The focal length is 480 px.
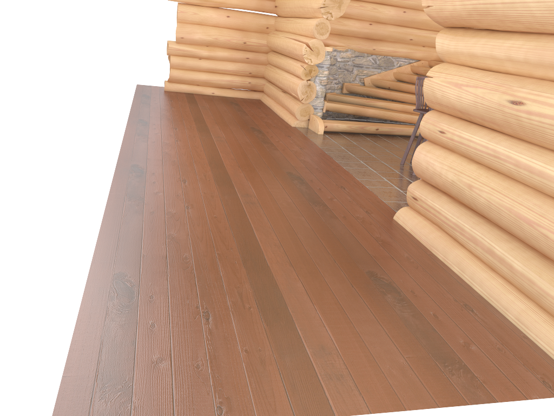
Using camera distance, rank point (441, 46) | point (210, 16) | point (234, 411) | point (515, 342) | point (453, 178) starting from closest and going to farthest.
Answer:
point (234, 411)
point (515, 342)
point (453, 178)
point (441, 46)
point (210, 16)

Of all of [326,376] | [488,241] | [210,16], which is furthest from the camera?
[210,16]

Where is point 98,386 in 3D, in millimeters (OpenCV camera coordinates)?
(-886, 886, 2384)

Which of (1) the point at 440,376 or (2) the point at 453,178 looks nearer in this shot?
(1) the point at 440,376

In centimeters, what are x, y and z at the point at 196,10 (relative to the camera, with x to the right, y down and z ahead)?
(-183, -450, 1091)

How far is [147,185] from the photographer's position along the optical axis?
5.17 metres

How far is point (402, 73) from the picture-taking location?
34.6 ft

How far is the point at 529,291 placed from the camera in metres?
3.39

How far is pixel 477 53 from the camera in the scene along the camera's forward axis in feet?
13.6

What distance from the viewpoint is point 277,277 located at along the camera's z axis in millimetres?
3630

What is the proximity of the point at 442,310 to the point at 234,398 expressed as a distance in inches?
70.0

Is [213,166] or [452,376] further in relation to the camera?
[213,166]

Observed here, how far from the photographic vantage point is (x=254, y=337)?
291 cm

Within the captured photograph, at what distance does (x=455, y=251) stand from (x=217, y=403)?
2.65 meters

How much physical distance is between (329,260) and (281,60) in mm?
7237

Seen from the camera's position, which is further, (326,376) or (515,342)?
(515,342)

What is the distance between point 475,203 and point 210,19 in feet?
29.1

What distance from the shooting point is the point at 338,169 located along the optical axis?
6.70 m

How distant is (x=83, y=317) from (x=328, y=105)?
7.33 meters

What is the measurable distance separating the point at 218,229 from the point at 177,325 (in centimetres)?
149

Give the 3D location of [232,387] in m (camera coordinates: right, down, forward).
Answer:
(-0.23, 0.93, 2.49)

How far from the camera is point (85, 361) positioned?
2.54 metres

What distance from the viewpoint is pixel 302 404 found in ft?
7.99
